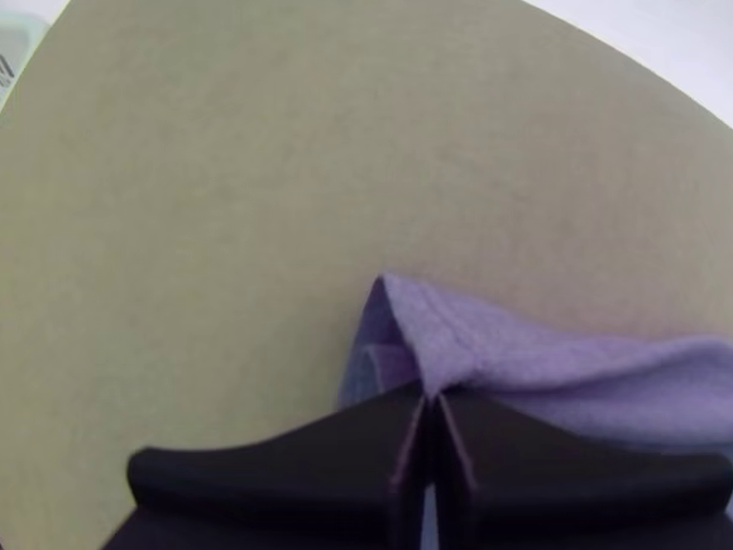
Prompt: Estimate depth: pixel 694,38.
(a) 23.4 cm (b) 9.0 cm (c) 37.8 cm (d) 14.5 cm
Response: (a) 23.4 cm

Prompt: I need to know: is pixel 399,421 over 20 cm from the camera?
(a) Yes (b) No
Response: (b) No

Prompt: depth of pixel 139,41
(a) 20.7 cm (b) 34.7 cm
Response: (a) 20.7 cm

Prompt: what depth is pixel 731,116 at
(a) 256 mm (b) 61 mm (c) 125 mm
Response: (a) 256 mm

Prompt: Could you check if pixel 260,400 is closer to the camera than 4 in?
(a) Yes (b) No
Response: (b) No

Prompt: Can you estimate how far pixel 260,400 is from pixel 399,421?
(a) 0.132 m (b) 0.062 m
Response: (a) 0.132 m

